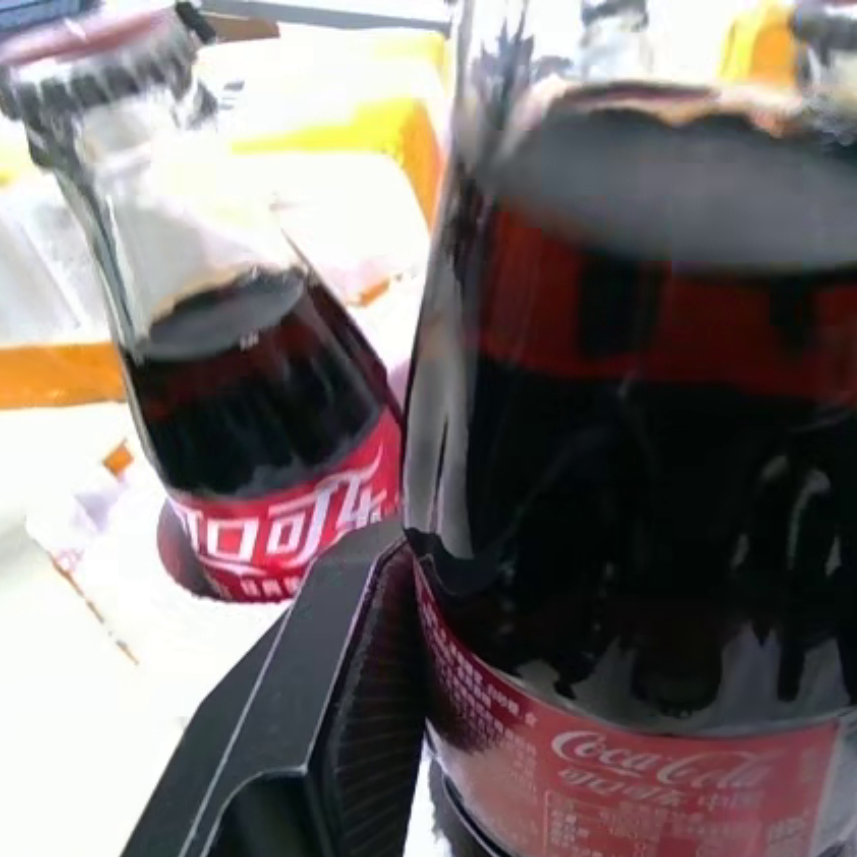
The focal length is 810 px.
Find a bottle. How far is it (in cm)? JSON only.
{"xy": [263, 412], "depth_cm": 14.6}
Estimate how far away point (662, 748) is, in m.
0.062
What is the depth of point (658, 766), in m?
0.063
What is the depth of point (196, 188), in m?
0.132
